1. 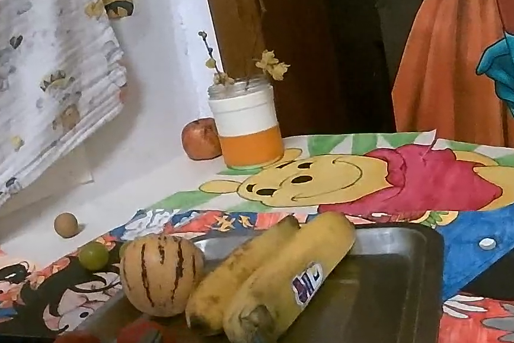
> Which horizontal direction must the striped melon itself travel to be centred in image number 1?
Right.
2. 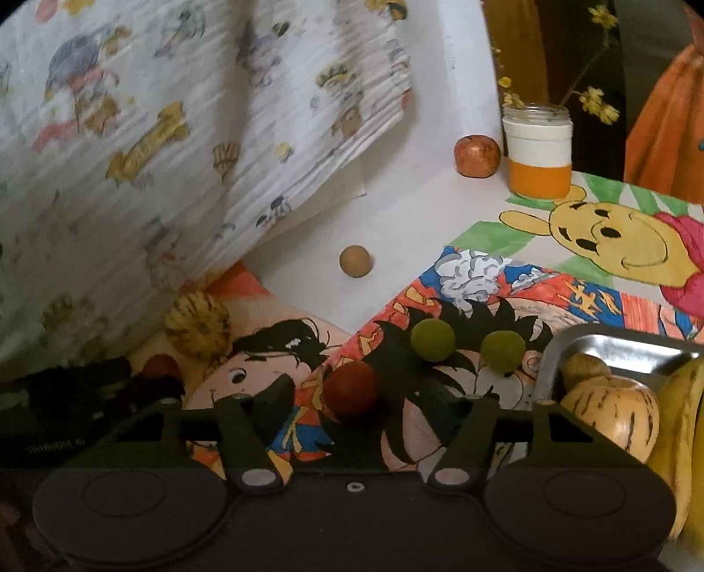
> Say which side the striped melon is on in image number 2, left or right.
Right.
